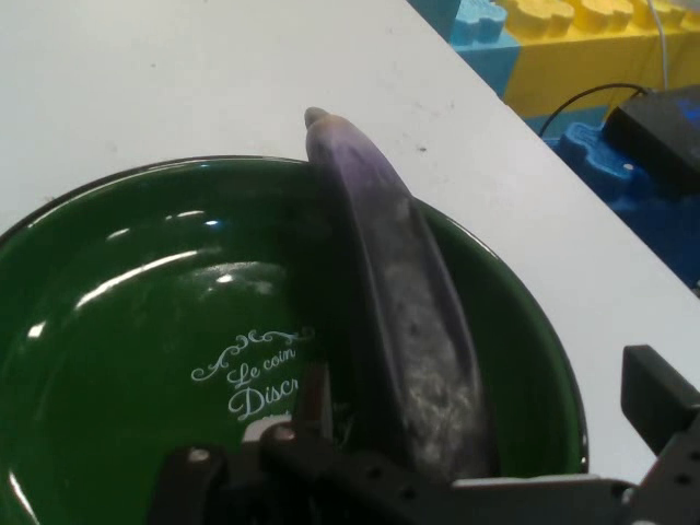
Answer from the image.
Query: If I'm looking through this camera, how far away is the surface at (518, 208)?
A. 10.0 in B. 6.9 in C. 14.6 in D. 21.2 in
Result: C. 14.6 in
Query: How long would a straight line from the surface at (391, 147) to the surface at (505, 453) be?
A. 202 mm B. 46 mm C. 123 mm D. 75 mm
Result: A. 202 mm
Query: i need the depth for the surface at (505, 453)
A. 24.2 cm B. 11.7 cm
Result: A. 24.2 cm
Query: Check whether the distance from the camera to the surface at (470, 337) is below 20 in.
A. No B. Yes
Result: B. Yes
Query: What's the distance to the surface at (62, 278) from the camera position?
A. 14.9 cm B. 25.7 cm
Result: B. 25.7 cm
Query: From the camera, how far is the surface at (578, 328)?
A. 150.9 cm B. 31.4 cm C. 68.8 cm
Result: B. 31.4 cm
